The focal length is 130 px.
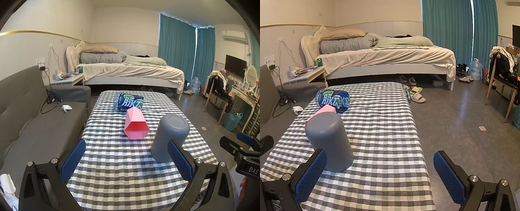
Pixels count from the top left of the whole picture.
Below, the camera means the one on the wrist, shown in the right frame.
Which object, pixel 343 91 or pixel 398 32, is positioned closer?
pixel 343 91

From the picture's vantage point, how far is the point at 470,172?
66.4 centimetres

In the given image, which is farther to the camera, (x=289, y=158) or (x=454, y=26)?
(x=454, y=26)

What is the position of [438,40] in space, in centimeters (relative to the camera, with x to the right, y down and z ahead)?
(130.0, -169.5, 287.1)

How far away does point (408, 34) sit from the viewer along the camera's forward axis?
2.774 m

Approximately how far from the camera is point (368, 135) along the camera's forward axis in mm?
301

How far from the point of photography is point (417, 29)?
8.956ft

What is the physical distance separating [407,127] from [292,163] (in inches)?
11.80

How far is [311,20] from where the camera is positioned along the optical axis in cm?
149.7

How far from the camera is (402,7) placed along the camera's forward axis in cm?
245.2

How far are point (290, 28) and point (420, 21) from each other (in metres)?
2.797

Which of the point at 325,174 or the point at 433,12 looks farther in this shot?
the point at 433,12

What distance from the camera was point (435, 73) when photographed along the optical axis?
1.658 m

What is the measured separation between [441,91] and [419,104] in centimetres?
56.6

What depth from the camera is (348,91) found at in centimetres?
53.7

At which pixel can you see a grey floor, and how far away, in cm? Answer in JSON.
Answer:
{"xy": [474, 123], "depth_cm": 110.6}

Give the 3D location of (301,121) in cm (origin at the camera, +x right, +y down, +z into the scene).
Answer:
(-29.0, 4.9, 34.4)

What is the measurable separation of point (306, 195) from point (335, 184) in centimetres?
15.8
